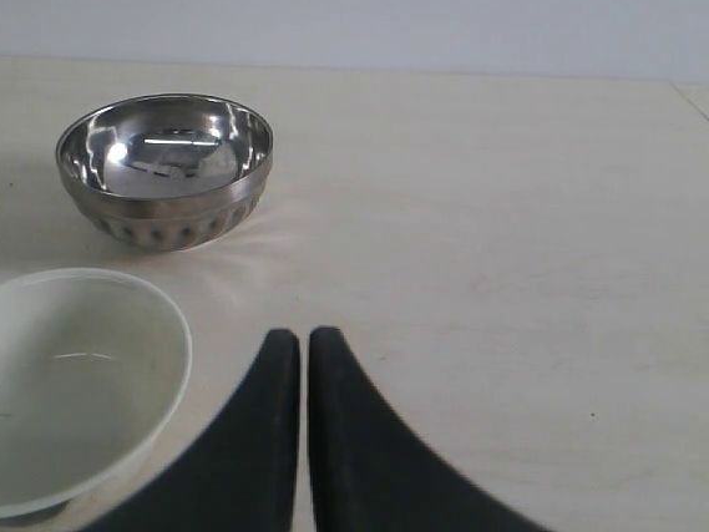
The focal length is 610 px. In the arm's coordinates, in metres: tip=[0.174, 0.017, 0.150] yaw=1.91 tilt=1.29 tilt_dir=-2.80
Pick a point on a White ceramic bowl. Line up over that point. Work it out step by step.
White ceramic bowl: at (49, 379)
Going straight down, the gripper lands: below the picture
Gap right in the picture ≈ -0.125 m
Gap up in the picture ≈ 0.123 m
Picture right, in the arm's axes = (cos(yaw), sin(yaw)) = (cos(1.91), sin(1.91)) = (-0.333, 0.943)
Picture up, in the arm's axes = (-sin(yaw), cos(yaw)) = (-0.943, -0.333)
Move = gap right * picture right + gap up * picture up = -0.125 * (-0.333, 0.943) + 0.123 * (-0.943, -0.333) = (-0.074, -0.159) m
Target = tip + move = (0.174, 0.017) + (-0.074, -0.159) = (0.100, -0.142) m
Distance to move = sqrt((-0.074)^2 + (-0.159)^2) = 0.175 m
Lined up to begin with (within 0.02 m)? 0.175 >= 0.02, so no
